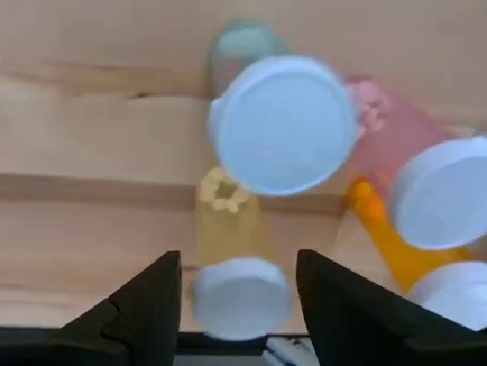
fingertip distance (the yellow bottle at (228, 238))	1.1 cm.
